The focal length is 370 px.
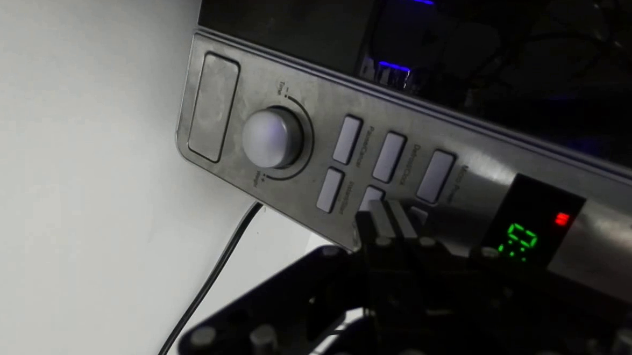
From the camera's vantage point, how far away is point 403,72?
0.157 metres

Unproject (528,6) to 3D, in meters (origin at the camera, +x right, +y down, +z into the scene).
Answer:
(0.076, -0.062, 0.134)

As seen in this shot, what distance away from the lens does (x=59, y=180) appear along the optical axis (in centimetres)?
19.3

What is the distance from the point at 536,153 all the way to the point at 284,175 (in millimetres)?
113

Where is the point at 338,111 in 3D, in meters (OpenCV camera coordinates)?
(0.010, -0.031, 0.174)

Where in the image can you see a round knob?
[272, 136]

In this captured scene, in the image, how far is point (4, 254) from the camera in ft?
0.606

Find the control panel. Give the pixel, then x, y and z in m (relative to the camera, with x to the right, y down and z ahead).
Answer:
(382,170), at (0.030, -0.003, 0.168)

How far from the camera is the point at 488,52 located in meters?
0.142

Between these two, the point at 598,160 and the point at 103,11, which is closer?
the point at 598,160

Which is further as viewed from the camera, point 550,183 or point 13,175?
point 13,175

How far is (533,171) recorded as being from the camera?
5.51 inches

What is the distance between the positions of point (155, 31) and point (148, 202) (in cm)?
11.2

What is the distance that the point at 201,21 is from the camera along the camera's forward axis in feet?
0.675

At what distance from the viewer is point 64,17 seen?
6.44 inches

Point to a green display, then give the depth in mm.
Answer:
[528,235], 144 mm

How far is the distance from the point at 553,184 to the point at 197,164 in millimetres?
182

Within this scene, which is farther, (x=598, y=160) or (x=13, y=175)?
(x=13, y=175)

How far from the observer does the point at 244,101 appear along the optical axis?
200mm

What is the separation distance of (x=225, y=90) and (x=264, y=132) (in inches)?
1.69
